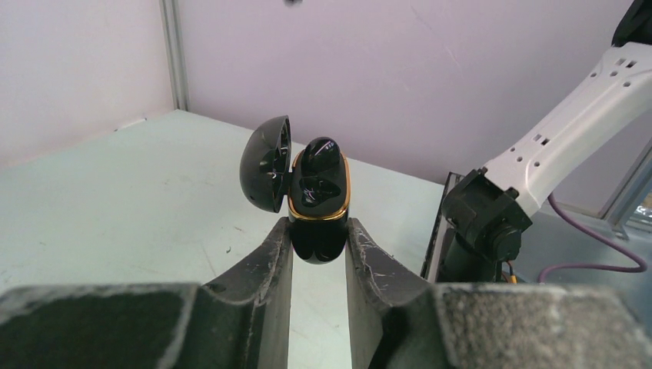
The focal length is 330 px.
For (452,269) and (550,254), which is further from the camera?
(550,254)

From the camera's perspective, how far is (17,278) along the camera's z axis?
1.257 ft

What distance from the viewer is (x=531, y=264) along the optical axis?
0.493 meters

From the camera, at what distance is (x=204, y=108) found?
2.923 ft

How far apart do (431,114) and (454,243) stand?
334mm

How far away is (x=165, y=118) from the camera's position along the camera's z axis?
82.6 centimetres

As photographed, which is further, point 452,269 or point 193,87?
point 193,87

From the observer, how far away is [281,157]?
0.119 m

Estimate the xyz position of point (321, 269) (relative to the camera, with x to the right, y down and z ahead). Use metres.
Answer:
(-0.010, 0.113, 0.445)

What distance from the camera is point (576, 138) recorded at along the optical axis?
0.335 m

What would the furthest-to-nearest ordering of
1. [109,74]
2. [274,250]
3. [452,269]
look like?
[109,74]
[452,269]
[274,250]

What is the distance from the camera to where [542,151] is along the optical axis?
348 mm

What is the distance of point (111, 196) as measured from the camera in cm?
53.3

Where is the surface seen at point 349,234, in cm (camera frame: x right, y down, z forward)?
(0.8, 1.8, 12.3)

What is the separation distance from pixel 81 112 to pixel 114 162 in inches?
6.38

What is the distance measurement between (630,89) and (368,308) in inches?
15.28

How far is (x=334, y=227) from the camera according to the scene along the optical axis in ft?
0.385

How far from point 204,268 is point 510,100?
1.940ft

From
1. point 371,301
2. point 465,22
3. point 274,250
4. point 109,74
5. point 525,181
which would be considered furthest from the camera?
point 109,74

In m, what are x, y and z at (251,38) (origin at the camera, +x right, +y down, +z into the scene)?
(-0.175, -0.333, 0.745)

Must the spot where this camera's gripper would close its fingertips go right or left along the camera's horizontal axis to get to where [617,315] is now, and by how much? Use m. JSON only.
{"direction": "right", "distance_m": 0.031}

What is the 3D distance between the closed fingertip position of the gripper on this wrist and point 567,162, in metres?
0.323

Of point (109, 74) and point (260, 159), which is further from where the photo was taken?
point (109, 74)

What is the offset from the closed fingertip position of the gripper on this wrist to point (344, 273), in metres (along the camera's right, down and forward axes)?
(0.025, 0.100, 0.294)

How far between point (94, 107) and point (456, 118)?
758 millimetres

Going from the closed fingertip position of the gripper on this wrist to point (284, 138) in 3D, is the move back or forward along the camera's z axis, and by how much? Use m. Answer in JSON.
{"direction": "back", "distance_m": 0.022}

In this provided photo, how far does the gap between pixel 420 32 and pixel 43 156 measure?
2.439 ft
